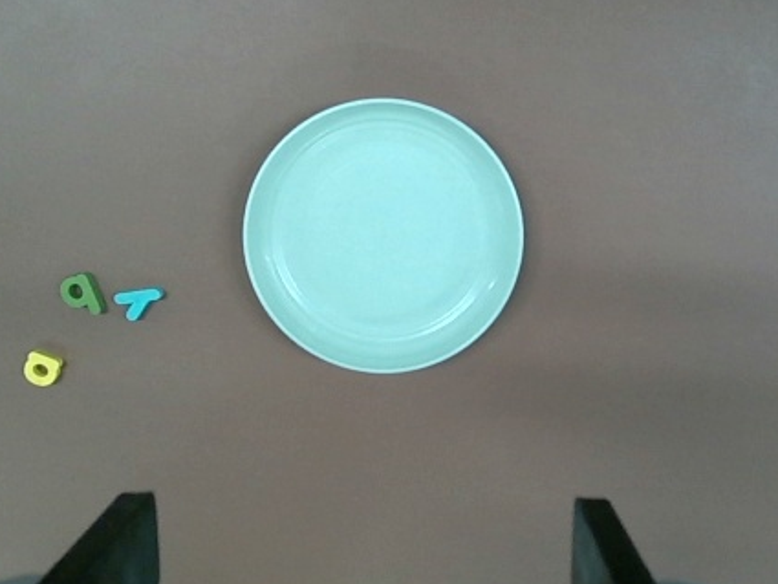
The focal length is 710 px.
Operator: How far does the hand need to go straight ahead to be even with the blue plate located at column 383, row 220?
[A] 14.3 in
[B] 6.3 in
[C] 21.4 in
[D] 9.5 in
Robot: A
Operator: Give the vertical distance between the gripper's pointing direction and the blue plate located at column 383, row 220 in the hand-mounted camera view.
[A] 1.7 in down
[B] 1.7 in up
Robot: B
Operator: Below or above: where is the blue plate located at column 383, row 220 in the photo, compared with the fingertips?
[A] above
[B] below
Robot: A
